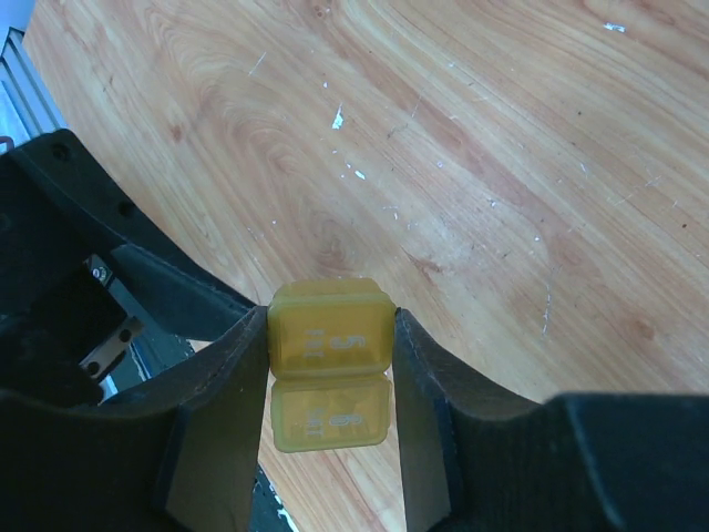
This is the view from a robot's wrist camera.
**Question:** What's the camera's distance to the surface at [155, 416]?
**Answer:** 6.0 centimetres

**Question:** What's the camera's distance to the surface at [355, 331]?
**Answer:** 13.7 centimetres

**Question:** What's the camera's distance to the surface at [28, 328]?
**Answer:** 16.2 centimetres

**Question:** What's the camera's distance to the surface at [654, 379]?
**Answer:** 19.5 centimetres

